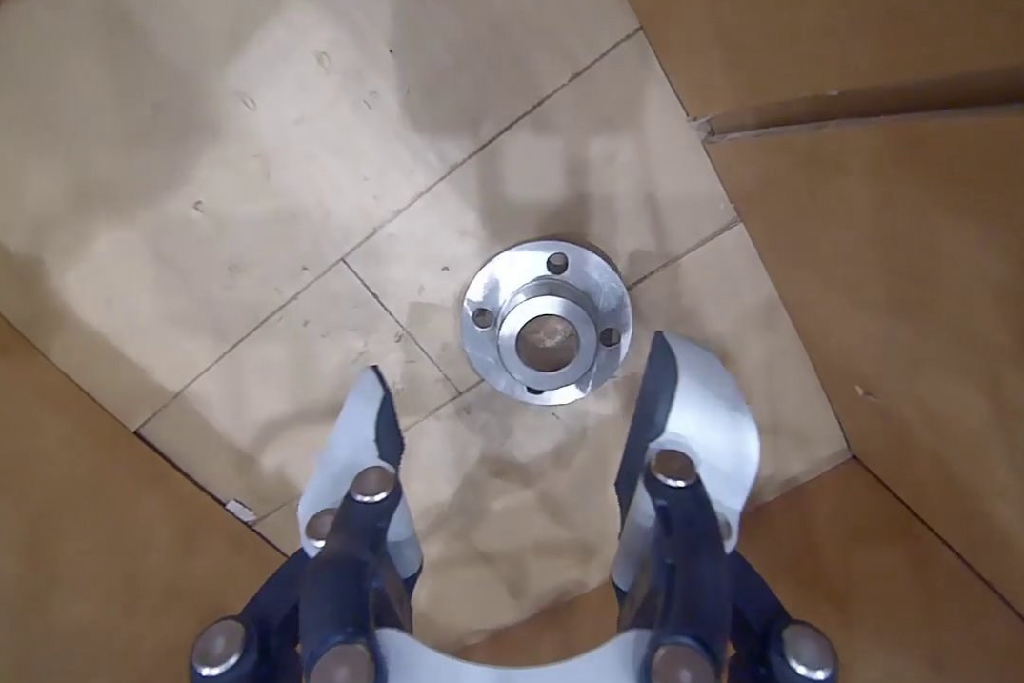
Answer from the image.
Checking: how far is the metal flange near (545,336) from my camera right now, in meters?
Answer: Approximately 0.147 meters
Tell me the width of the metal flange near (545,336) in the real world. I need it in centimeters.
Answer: Approximately 5.5 centimeters
